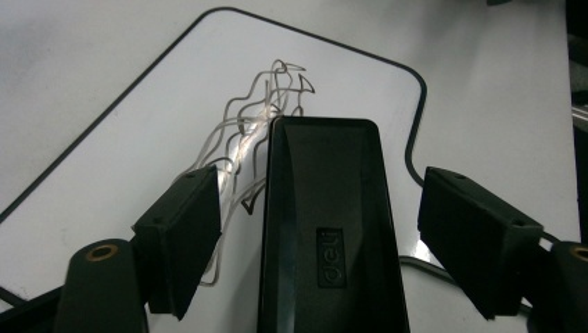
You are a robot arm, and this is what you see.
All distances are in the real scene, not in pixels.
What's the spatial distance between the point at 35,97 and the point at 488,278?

about 0.227m

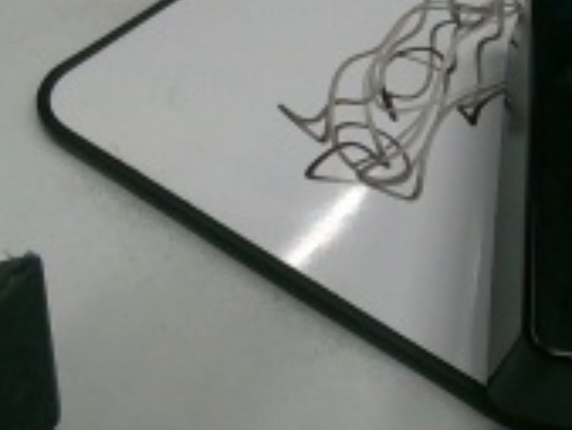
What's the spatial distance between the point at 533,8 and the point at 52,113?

about 0.126m

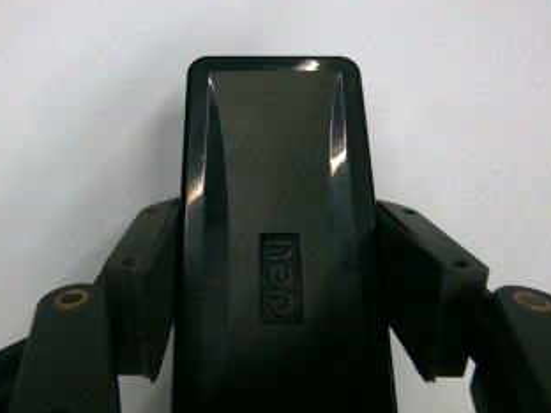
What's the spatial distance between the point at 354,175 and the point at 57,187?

about 0.097m

